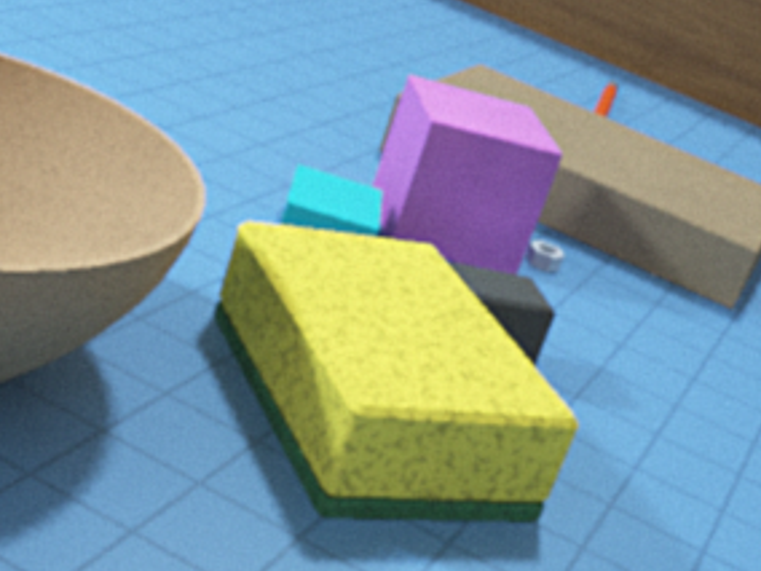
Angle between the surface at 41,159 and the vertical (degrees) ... 30 degrees
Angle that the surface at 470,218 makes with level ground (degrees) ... 90 degrees
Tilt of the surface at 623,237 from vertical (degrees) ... 0 degrees
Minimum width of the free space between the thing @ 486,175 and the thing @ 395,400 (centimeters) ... 7.1 cm
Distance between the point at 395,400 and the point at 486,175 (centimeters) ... 18.9 cm
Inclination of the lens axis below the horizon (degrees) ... 23 degrees
